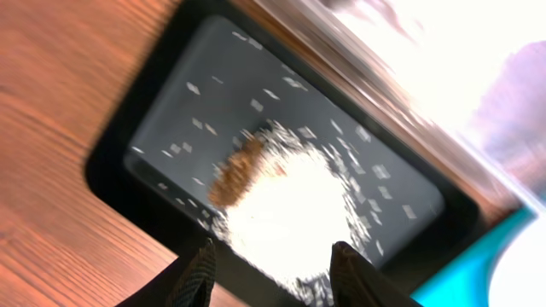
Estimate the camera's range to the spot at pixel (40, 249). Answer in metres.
Depth: 0.302 m.

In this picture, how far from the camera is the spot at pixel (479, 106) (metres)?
Roughly 0.212 m.

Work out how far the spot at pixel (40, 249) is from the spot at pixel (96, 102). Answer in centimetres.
Roughly 18.7 cm in a straight line.

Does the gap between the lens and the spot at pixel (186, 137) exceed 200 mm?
yes

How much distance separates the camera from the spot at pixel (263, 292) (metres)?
Somewhere near 0.268 m.

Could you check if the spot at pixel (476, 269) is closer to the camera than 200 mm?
no

